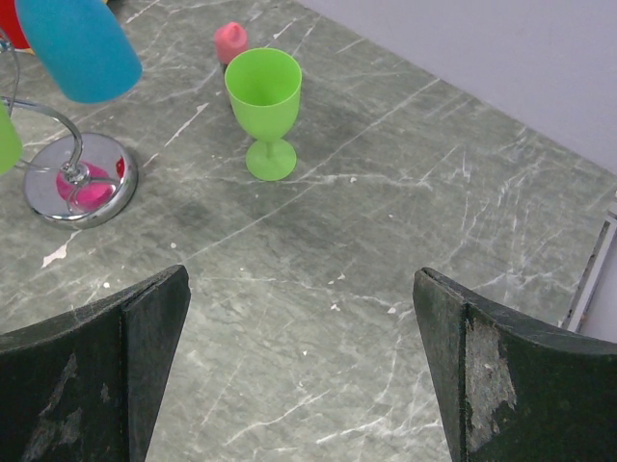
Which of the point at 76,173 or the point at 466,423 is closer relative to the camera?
the point at 466,423

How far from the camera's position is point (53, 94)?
58.5 centimetres

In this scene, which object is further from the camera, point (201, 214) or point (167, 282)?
point (201, 214)

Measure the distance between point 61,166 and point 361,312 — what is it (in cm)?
44.8

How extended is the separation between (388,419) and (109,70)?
0.470 m

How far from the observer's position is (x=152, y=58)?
0.622 metres

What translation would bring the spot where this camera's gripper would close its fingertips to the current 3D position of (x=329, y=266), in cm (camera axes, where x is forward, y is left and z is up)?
(35.6, -2.1, -3.4)

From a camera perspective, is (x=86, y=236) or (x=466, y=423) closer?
(x=466, y=423)

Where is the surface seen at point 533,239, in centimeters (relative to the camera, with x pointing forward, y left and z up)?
(53.7, -31.1, -1.6)

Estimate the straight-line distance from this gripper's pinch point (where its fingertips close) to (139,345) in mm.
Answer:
66

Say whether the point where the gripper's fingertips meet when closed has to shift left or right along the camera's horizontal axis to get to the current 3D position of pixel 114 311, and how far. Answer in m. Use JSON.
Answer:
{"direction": "left", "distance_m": 0.047}

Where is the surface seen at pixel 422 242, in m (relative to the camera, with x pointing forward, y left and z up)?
(0.525, -0.148, -0.019)

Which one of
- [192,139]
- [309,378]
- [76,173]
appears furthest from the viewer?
[192,139]

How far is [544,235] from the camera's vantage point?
21.24 inches

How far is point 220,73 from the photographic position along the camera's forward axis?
617mm

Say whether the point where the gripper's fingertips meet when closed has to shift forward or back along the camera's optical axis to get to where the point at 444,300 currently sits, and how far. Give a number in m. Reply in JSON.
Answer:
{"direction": "back", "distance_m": 0.033}

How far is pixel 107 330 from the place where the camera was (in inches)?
3.46

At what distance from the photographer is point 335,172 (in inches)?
22.00

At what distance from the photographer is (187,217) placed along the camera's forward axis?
0.521 metres

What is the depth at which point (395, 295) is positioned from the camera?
0.495 metres

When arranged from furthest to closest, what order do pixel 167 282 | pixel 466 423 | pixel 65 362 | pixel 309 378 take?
1. pixel 309 378
2. pixel 167 282
3. pixel 466 423
4. pixel 65 362

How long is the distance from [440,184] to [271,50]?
0.303m

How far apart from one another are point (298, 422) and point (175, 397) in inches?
5.69

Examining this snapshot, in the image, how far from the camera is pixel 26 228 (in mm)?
502

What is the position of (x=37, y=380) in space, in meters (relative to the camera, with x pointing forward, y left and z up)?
(0.065, 0.048, -0.026)

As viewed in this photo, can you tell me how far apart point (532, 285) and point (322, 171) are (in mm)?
330

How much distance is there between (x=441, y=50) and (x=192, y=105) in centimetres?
40.3
